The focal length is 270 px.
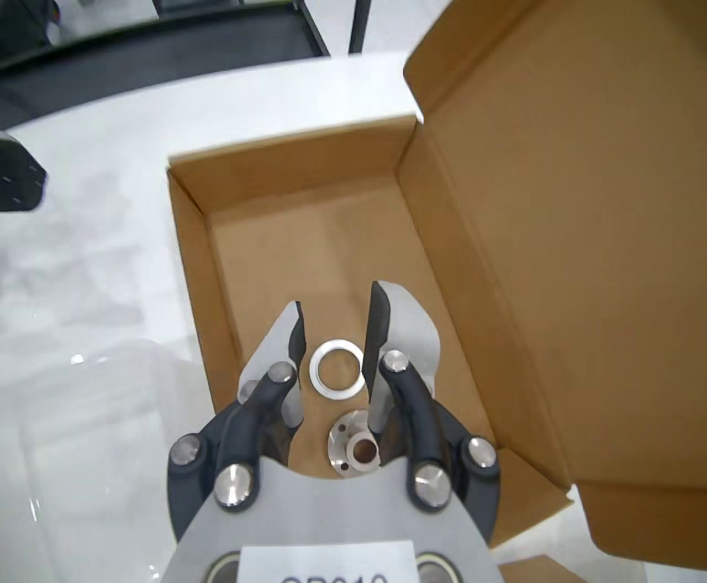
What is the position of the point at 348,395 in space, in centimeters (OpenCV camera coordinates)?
(-0.2, 8.8, 21.9)

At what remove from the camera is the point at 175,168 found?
18.9 centimetres

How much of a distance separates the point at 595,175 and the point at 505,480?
21.3cm

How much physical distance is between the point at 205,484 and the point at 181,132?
12.93 inches

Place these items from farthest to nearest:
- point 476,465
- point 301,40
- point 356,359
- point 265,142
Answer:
point 301,40 → point 356,359 → point 265,142 → point 476,465

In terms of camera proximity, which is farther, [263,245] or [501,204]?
[263,245]

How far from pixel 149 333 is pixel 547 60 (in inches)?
13.39

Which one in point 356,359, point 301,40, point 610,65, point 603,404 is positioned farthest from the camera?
point 301,40

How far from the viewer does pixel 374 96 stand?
0.306m

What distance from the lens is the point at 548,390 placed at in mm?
169

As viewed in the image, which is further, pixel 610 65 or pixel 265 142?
pixel 265 142

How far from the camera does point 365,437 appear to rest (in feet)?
0.660

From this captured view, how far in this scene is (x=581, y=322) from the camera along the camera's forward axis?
0.149 meters

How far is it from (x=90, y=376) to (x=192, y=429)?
97 millimetres

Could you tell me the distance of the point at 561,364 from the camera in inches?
6.31

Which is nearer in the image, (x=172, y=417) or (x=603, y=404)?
(x=603, y=404)

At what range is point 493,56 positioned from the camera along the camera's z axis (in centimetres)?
16.0

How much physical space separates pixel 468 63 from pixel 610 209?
0.132 m

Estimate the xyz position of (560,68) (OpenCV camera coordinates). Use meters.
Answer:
(0.118, -0.125, 0.135)

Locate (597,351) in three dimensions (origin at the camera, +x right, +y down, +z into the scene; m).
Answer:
(0.140, 0.035, 0.144)

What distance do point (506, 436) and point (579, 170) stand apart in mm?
200

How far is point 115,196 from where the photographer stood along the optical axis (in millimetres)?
242

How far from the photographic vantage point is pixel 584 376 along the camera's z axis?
0.494ft
